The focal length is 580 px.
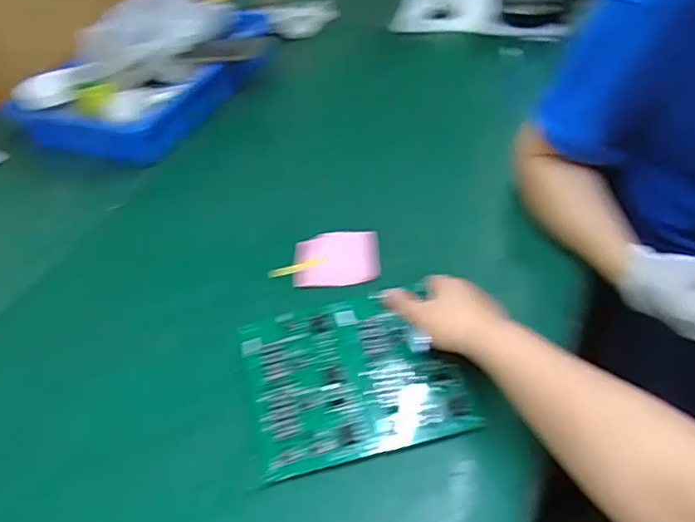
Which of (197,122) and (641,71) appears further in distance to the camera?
(197,122)

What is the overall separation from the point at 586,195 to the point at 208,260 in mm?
463

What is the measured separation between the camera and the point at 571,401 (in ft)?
1.313

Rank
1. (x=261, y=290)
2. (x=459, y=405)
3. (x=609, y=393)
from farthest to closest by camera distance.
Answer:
(x=261, y=290), (x=459, y=405), (x=609, y=393)

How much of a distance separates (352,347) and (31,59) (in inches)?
34.24

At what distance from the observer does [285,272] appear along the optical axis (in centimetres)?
71.1

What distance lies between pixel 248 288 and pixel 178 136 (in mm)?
368

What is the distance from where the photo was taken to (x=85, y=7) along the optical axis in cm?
104.8

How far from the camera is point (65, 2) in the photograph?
3.379 ft

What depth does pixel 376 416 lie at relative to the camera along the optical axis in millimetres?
541

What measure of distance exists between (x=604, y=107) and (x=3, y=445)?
73.6 cm

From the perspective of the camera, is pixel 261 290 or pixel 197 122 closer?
pixel 261 290

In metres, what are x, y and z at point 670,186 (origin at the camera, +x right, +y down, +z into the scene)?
(0.417, -0.096, 0.763)

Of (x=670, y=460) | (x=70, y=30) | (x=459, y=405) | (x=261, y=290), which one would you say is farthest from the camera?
(x=70, y=30)

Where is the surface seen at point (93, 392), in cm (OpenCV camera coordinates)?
(-27.9, 14.5, 63.4)

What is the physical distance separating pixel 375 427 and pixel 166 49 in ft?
2.664

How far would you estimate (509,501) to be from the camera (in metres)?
0.481

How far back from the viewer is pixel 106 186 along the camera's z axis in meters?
0.876

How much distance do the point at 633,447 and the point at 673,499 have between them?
0.111 ft

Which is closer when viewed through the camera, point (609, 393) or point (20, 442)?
point (609, 393)

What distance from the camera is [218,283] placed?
2.380 ft

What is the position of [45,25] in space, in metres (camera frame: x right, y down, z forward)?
(-0.542, -0.422, 1.033)

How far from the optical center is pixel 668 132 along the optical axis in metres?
0.728
